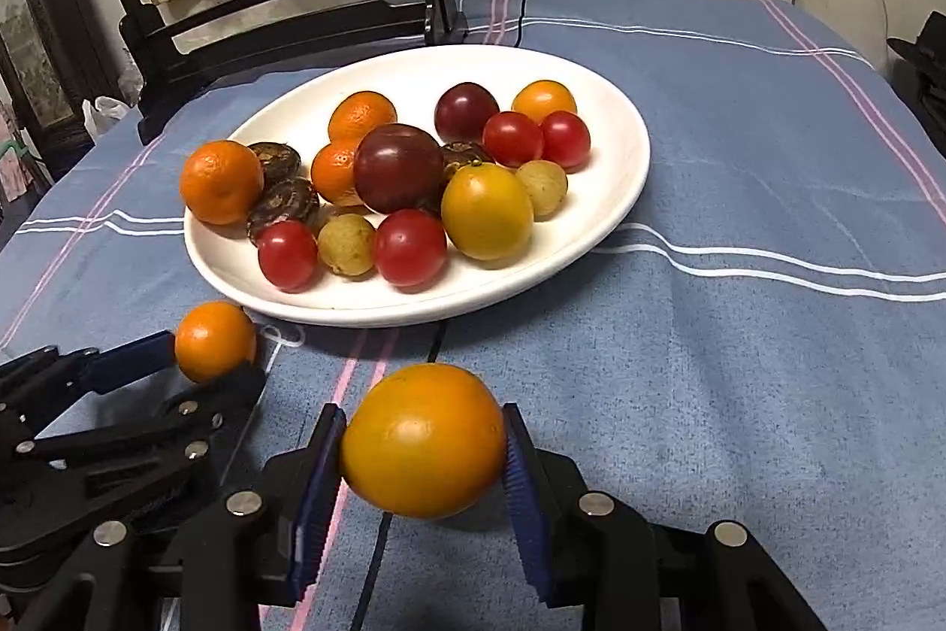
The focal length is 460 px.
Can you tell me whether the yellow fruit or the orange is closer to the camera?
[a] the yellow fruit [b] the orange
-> a
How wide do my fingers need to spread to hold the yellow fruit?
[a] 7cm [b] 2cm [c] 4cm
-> c
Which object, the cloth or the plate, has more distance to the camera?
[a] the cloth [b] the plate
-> b
